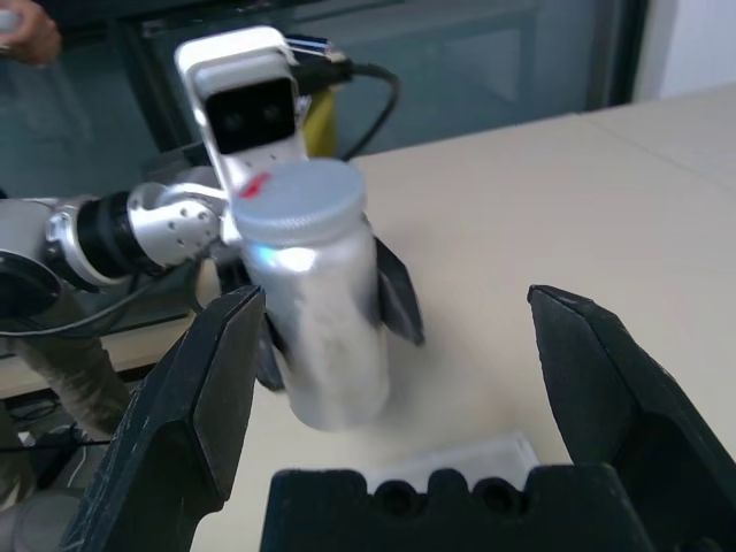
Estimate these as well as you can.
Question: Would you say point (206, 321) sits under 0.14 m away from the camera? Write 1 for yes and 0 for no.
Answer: 1

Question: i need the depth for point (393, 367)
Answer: 34.0 cm

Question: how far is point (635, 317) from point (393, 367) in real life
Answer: 18.5 cm

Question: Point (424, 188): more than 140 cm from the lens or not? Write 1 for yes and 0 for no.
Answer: 0

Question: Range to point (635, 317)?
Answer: 33.7 cm

